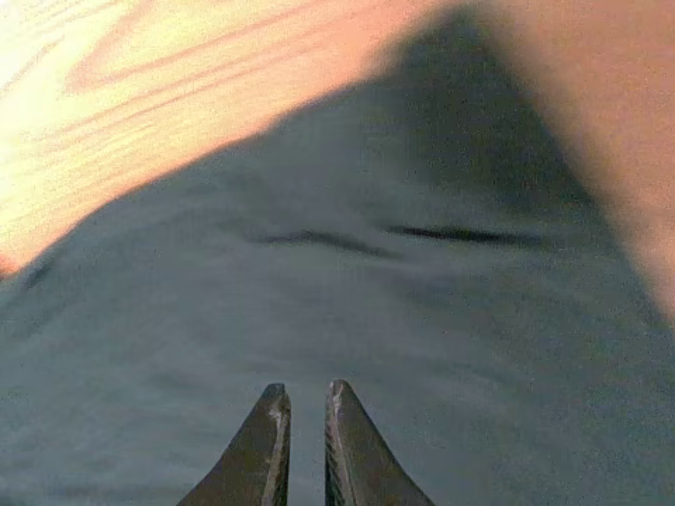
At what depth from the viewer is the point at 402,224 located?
9.29 inches

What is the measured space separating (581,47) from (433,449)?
0.201m

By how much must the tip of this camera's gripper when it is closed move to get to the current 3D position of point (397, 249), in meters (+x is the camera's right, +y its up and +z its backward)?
(0.036, 0.036, -0.141)

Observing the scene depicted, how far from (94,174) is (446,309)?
0.817 ft

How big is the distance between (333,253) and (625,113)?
0.149m

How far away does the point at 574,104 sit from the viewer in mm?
217

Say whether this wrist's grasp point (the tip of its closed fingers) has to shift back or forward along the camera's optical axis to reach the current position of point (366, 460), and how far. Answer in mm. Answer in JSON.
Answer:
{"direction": "back", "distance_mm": 31}

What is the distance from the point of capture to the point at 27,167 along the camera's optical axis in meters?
0.328

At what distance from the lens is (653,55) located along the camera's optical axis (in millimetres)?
209

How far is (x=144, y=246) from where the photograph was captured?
0.286 meters

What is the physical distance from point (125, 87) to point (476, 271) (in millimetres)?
259

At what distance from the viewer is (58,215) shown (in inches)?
12.32

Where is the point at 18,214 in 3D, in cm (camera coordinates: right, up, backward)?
(-24.0, 2.9, -32.6)

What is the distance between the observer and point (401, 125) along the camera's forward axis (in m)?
0.241

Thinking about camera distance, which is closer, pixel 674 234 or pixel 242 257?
pixel 674 234

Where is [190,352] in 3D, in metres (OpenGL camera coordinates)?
(-0.088, -0.059, -0.267)

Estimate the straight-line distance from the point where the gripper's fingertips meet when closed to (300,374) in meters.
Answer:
0.154

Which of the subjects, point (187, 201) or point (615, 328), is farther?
point (187, 201)

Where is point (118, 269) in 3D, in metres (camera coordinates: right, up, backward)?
(-0.144, -0.011, -0.291)

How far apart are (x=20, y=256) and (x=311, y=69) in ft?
0.827

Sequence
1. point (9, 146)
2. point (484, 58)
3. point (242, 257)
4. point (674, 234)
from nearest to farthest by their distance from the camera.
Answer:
point (674, 234) → point (484, 58) → point (242, 257) → point (9, 146)

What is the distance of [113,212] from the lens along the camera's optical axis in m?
0.297

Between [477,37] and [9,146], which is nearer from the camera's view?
[477,37]

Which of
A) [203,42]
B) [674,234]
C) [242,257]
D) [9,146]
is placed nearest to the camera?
[674,234]

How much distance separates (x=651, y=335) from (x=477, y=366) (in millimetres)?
72

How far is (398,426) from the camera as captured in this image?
0.744 ft

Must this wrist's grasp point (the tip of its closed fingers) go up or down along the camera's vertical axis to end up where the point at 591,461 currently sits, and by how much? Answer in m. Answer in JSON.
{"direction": "down", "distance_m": 0.055}
